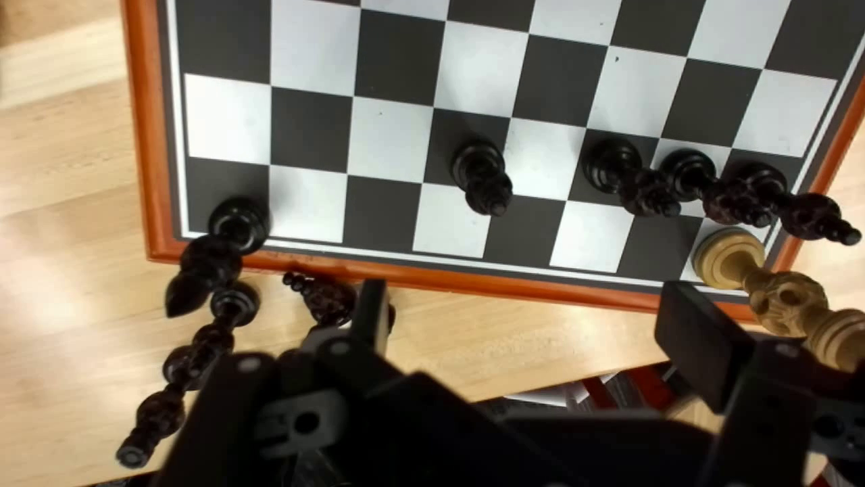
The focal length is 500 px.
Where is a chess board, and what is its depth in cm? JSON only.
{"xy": [480, 67], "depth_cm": 23.9}
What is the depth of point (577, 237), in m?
0.278
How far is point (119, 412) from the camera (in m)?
0.349
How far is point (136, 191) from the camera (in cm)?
27.9
